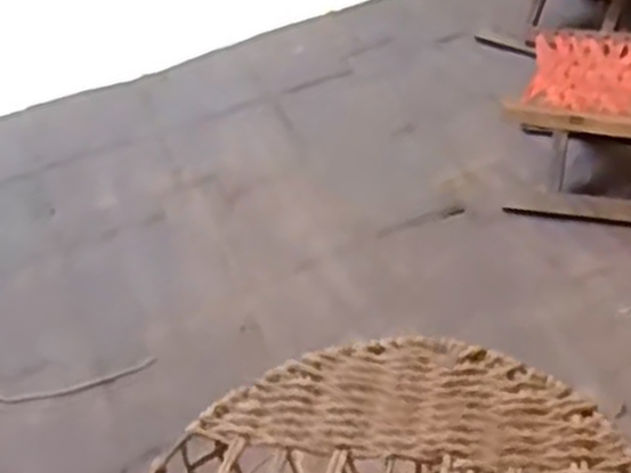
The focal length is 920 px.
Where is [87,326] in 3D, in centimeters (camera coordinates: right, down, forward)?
(-31.0, 12.3, 126.1)

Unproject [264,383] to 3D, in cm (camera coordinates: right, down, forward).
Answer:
(-3.0, 8.6, 53.5)

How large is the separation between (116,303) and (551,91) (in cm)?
66.5

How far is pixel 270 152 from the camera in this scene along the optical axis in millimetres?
1537

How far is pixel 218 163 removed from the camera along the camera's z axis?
1516mm

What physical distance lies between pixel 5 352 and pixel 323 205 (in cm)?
50.6

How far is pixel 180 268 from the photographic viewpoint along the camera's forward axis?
1321 mm

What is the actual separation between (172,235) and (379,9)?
2.592 feet

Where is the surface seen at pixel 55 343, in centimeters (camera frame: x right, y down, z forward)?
(-34.9, 14.4, 124.7)

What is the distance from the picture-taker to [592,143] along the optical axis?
57.31 inches

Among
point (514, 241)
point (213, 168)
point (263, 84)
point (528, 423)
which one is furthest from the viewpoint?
point (263, 84)

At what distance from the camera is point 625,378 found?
110.2cm

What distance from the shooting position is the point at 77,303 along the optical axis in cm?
128.7

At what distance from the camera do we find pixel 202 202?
1.448m

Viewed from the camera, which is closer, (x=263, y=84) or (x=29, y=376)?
(x=29, y=376)

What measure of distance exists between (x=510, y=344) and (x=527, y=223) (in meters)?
0.231

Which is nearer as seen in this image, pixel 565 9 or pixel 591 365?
pixel 591 365

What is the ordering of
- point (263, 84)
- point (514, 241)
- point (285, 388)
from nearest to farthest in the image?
point (285, 388) < point (514, 241) < point (263, 84)

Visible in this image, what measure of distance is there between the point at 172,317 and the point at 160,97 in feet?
1.716

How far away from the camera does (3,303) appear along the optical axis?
4.233ft

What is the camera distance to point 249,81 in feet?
5.522

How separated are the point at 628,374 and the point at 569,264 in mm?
207
